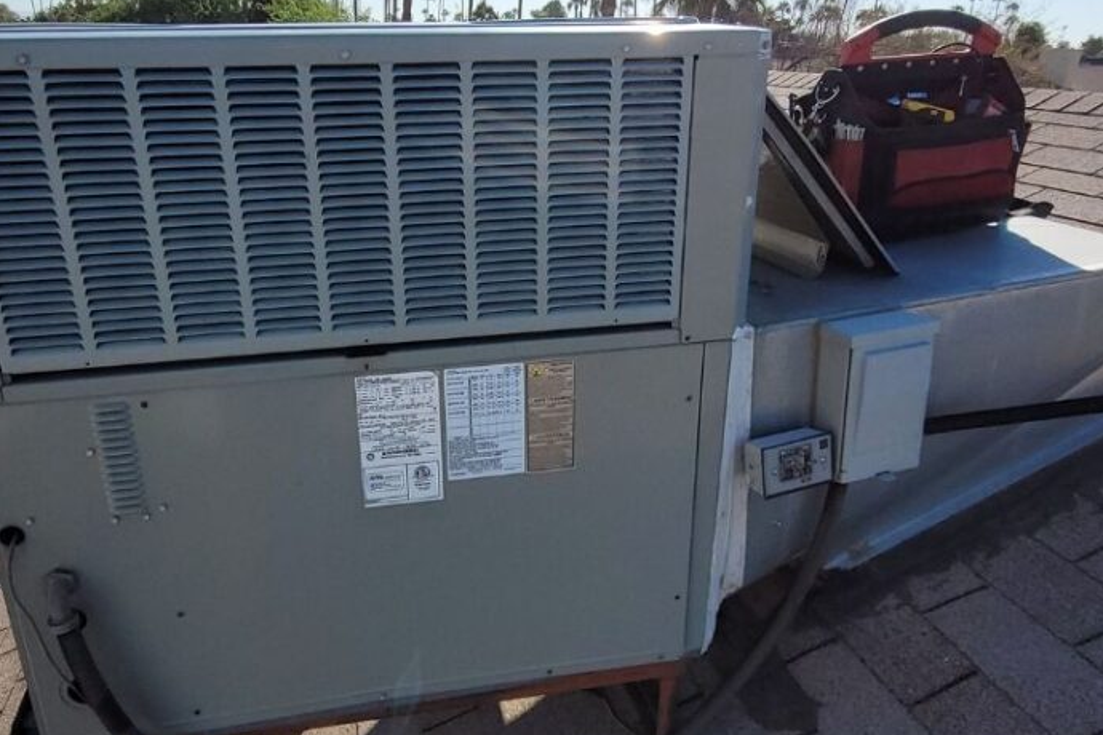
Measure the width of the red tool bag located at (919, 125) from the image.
0.45m
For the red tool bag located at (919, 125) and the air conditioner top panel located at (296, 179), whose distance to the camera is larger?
the red tool bag
